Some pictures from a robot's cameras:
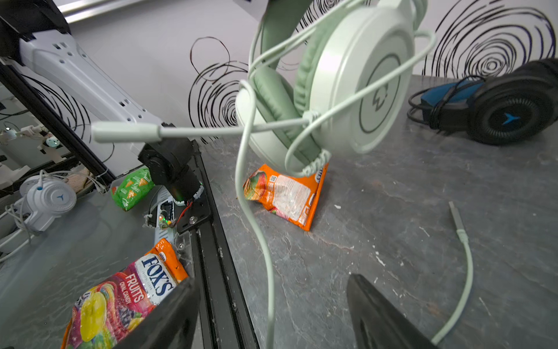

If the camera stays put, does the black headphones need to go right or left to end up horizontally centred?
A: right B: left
B
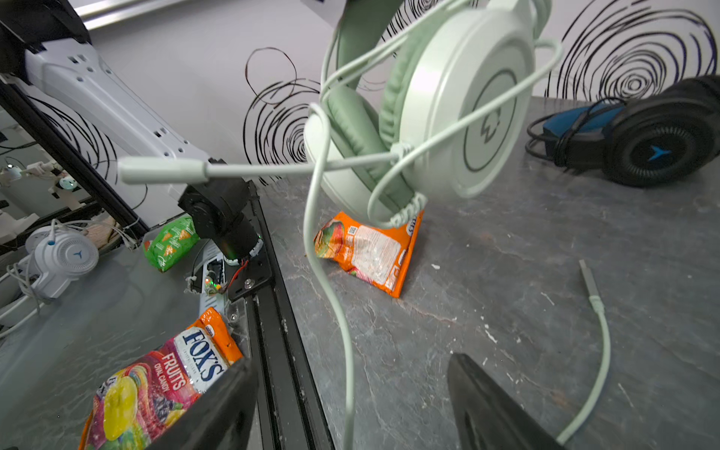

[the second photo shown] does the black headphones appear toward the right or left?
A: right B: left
A
